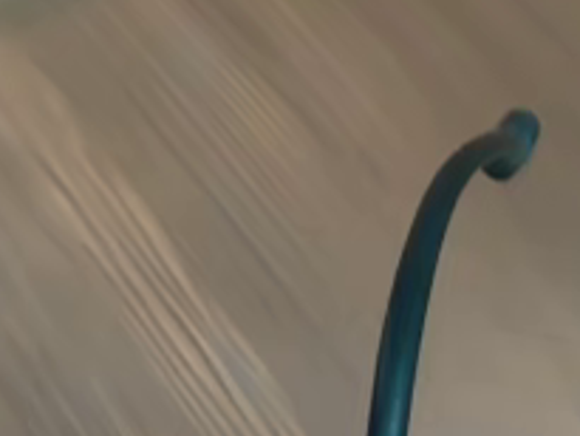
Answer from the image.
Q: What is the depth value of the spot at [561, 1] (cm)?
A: I'd estimate 58.0 cm.
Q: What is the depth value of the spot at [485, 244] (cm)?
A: Estimated at 50.0 cm.
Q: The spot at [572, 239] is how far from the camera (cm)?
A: 50.2 cm or so.
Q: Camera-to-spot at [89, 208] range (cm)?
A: Estimated at 50.9 cm.
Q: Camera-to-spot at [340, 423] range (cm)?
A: About 45.7 cm from the camera.
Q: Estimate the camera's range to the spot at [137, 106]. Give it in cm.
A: Estimated at 53.9 cm.
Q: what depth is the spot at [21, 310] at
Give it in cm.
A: 48.3 cm from the camera.
